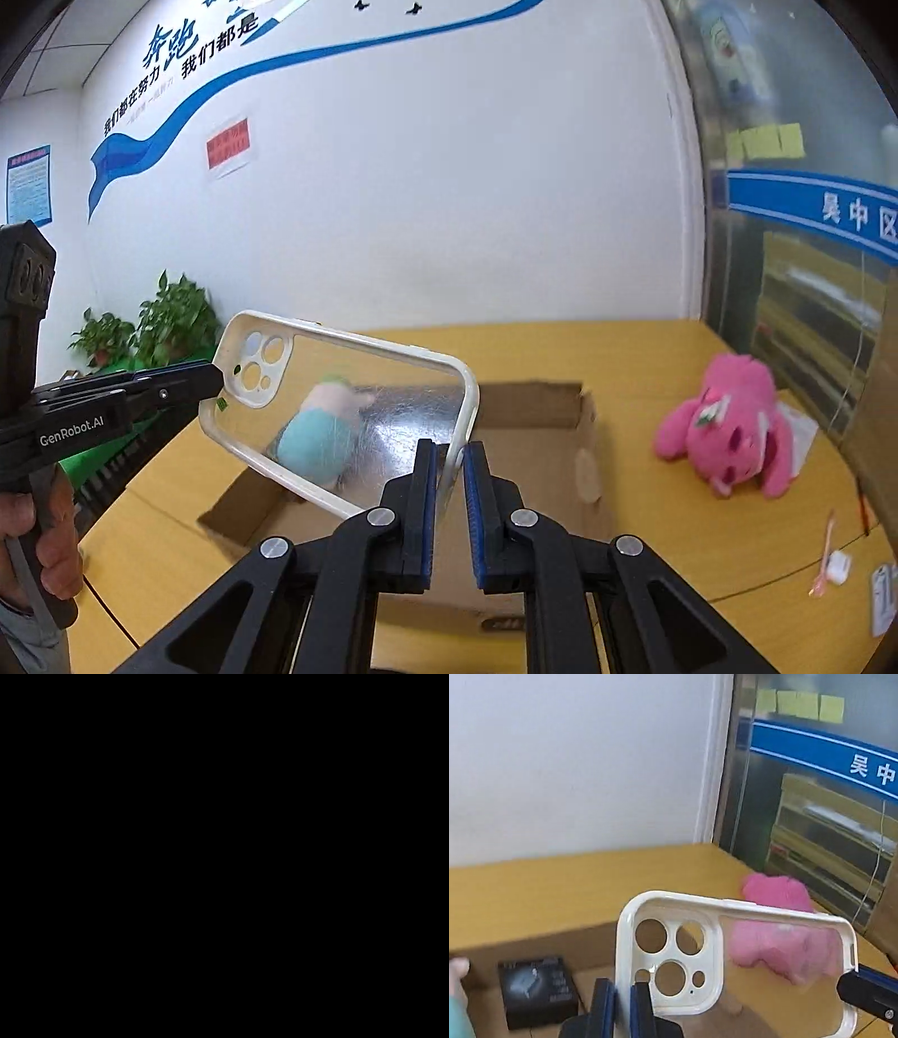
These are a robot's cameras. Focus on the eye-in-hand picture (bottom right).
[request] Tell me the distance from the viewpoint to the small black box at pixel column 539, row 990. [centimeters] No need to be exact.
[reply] 40 cm
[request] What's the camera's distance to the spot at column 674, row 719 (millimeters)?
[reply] 923 mm
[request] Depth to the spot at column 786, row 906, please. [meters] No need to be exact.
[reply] 0.64 m
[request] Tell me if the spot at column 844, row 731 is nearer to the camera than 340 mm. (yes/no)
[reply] no
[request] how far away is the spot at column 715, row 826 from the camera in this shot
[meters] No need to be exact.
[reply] 1.14 m
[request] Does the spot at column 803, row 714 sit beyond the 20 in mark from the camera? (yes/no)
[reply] yes
